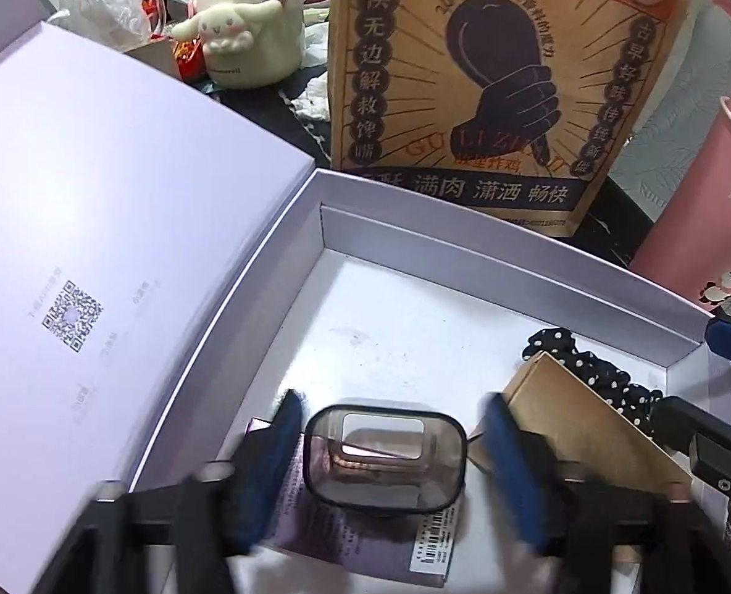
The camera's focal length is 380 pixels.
the surface at (476,290) depth estimate: 18.5 cm.
nearer of the open white box seen at (429,227) and the purple card seen at (355,536): The purple card.
closer to viewer the surface at (368,449) vs the surface at (483,453): The surface at (368,449).
